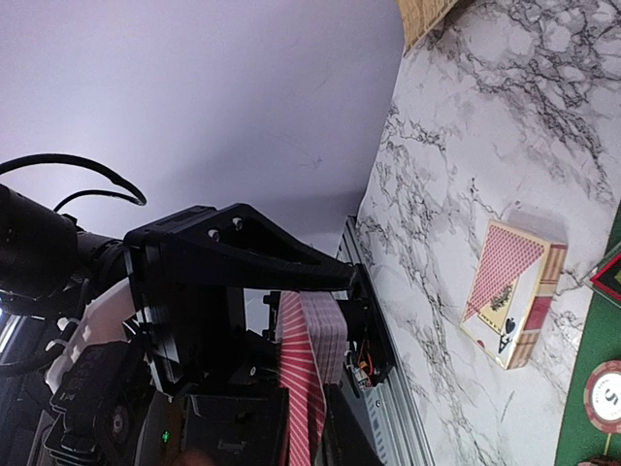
Question: For the spot at (x=221, y=230) and the spot at (x=95, y=452), how much farther from the camera is the first? [meters]
Answer: With the spot at (x=95, y=452) set to zero depth, the spot at (x=221, y=230) sits at 0.076 m.

Question: Could you estimate how far the spot at (x=317, y=277) is from the camera? [meters]
Answer: The spot at (x=317, y=277) has a depth from the camera of 0.134 m.

Question: Where along the depth axis is the spot at (x=179, y=314), counting from the camera? [meters]
Answer: The camera sees the spot at (x=179, y=314) at a depth of 0.148 m.

Question: Give me the depth of the spot at (x=258, y=105). [meters]
Answer: The spot at (x=258, y=105) has a depth from the camera of 0.504 m.

Question: i need the depth for the spot at (x=419, y=139)
[meters]
Answer: In camera coordinates, the spot at (x=419, y=139) has a depth of 0.381 m.

Question: how far is the spot at (x=258, y=105) from the spot at (x=95, y=452) in real life
[meters]
Answer: The spot at (x=95, y=452) and the spot at (x=258, y=105) are 0.506 m apart.

